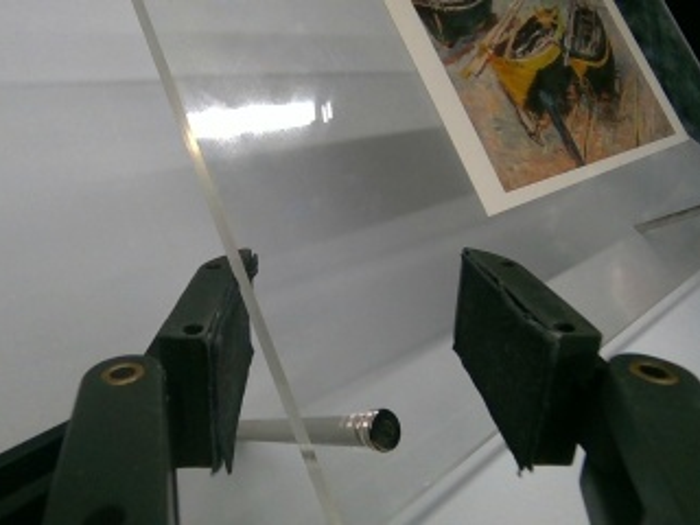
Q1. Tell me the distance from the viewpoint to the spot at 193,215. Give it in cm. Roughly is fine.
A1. 19 cm.

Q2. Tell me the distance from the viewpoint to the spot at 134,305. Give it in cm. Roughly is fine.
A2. 15 cm.

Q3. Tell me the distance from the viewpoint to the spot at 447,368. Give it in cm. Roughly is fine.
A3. 18 cm.

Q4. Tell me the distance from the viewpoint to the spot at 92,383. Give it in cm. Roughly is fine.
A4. 6 cm.

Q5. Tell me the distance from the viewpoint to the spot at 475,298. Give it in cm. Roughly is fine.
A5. 10 cm.

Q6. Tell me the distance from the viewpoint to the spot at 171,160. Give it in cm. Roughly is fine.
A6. 20 cm.

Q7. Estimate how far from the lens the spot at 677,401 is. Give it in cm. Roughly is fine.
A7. 7 cm.

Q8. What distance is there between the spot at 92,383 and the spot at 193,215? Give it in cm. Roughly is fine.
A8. 14 cm.

